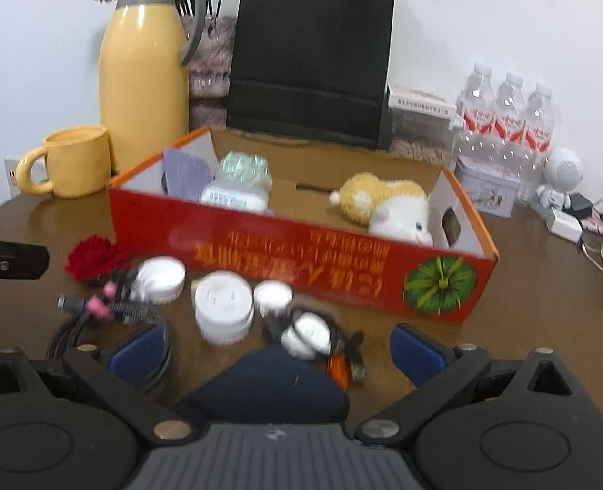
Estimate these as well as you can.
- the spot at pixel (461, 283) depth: 25.7 cm
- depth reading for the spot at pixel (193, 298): 25.3 cm
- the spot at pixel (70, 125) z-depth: 79.4 cm
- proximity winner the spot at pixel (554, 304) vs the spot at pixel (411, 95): the spot at pixel (554, 304)
